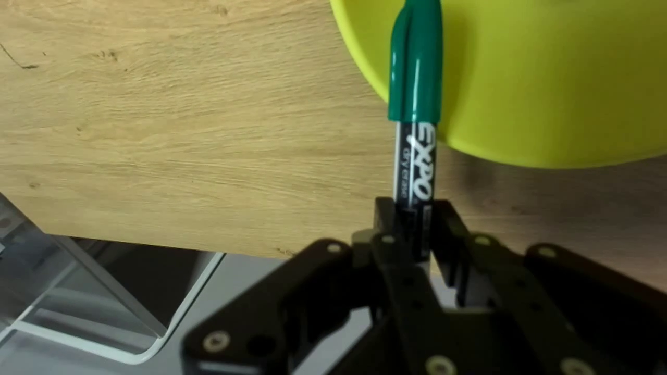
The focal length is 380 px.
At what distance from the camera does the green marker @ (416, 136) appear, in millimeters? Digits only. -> 149
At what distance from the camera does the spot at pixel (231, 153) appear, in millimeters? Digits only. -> 347
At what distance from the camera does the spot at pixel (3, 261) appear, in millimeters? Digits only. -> 1224
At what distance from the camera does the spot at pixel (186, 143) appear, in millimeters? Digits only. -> 358
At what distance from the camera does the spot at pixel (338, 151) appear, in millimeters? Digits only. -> 302
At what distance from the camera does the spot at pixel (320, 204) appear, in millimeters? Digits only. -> 352
